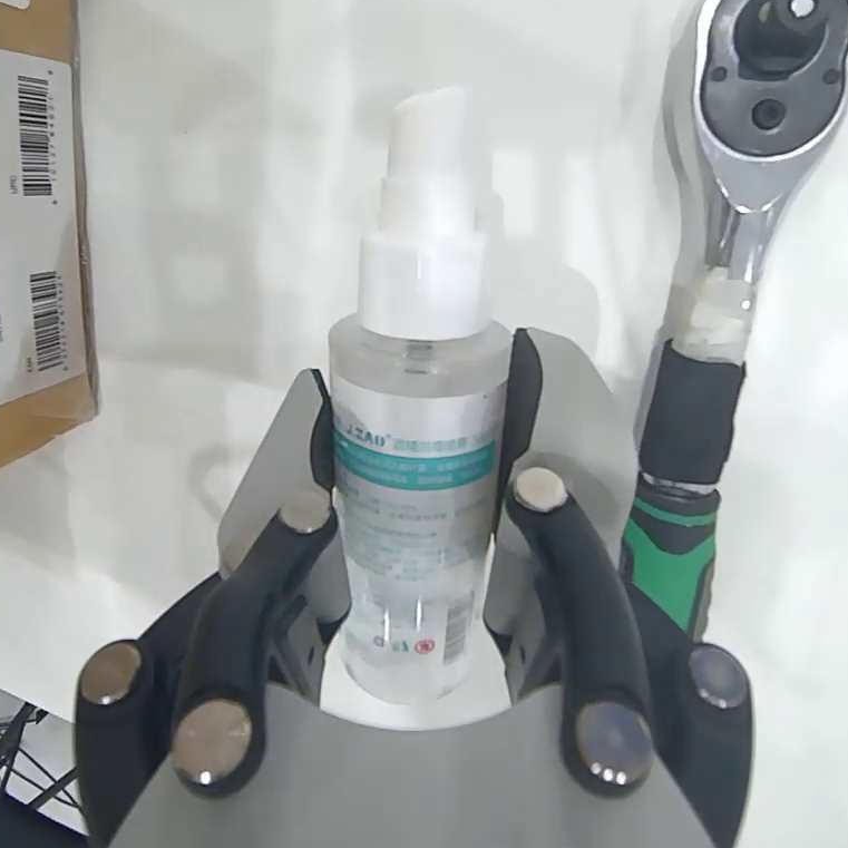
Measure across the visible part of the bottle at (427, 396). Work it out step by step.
True size: about 3.2 cm
Edge pixels: (331, 396), (504, 396)
Size in the image = 504 - 331 = 173 px
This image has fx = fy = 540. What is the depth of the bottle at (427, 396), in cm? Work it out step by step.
Distance = focal length * true size / size in the image = 540 * 3.2 / 173 = 10.0 cm
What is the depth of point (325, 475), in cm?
10.4
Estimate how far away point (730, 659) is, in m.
0.07
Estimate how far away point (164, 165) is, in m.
0.17
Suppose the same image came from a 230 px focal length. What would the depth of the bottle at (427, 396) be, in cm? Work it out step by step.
Distance = focal length * true size / size in the image = 230 * 3.2 / 173 = 4.3 cm
